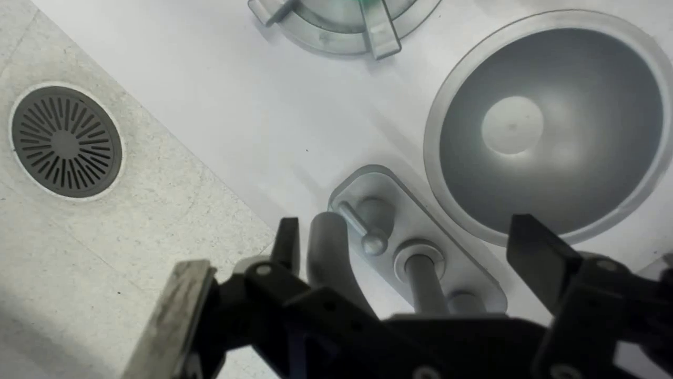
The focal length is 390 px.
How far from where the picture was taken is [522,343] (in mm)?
87

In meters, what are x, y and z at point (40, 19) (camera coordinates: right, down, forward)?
(-0.588, -0.341, 0.766)

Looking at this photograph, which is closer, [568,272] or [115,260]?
[568,272]

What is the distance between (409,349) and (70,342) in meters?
1.235

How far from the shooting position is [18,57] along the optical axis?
795mm

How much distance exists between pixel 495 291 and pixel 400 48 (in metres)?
0.202

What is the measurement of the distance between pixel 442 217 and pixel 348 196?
0.078m

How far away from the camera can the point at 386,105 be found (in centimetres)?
27.9

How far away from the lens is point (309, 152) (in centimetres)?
29.5

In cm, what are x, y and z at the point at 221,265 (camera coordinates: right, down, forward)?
(-27.2, 17.6, 91.0)

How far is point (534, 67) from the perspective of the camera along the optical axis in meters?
0.276

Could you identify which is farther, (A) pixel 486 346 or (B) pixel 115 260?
(B) pixel 115 260

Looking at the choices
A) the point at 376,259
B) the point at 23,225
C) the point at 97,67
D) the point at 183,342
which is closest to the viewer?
the point at 183,342

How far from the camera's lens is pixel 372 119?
283 millimetres

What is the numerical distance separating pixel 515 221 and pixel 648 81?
0.612 ft

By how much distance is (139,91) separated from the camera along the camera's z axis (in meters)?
0.293

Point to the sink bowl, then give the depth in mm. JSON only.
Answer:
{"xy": [552, 131], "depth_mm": 297}

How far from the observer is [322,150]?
0.294 m
